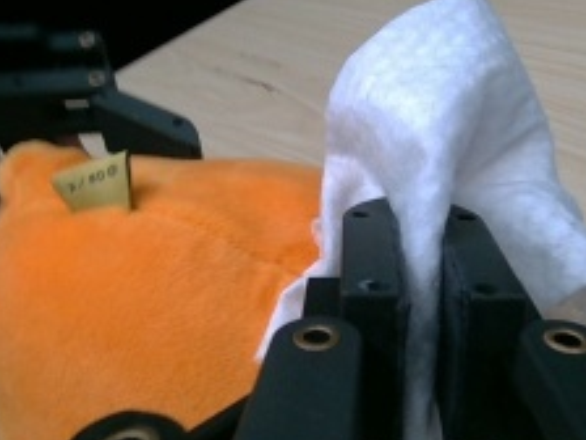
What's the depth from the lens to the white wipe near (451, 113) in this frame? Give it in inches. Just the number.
3.1
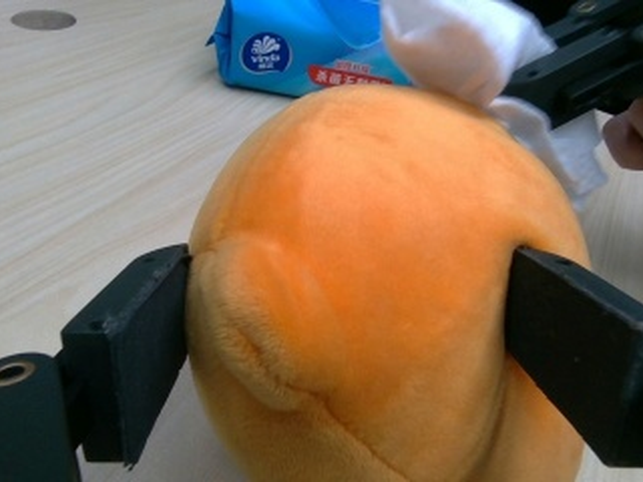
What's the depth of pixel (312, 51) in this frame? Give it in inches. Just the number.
12.0
